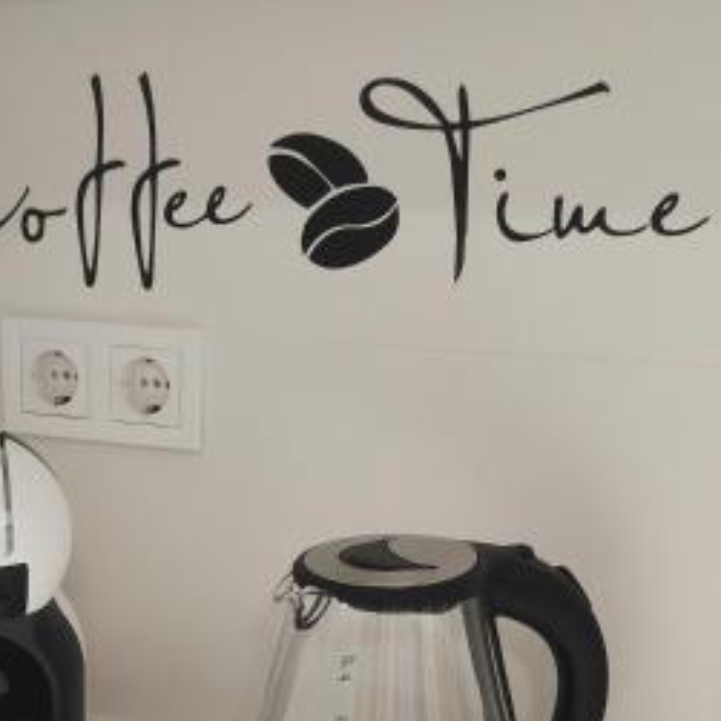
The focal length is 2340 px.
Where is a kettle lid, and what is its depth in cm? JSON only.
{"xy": [392, 570], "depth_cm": 126.4}
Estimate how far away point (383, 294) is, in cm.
140.3
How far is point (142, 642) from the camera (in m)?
1.535
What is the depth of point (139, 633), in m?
1.533
